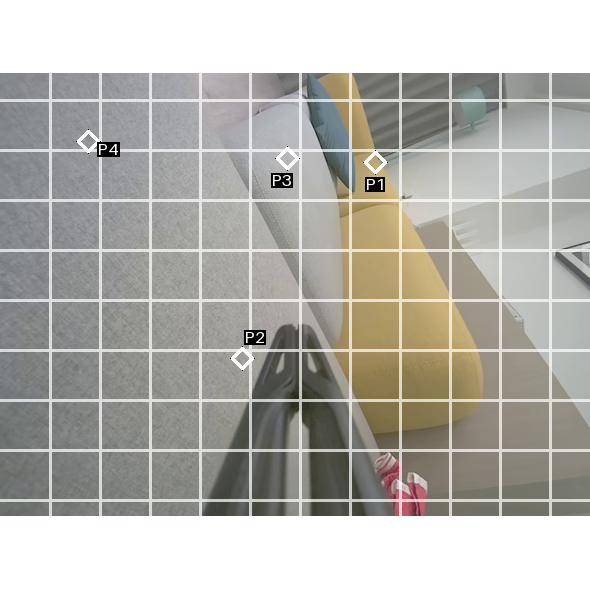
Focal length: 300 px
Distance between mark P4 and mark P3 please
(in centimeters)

61.8 cm

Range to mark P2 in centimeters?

25.2 cm

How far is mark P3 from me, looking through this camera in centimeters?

73.8 cm

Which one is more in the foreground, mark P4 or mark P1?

mark P4

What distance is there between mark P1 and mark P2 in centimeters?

245.7 cm

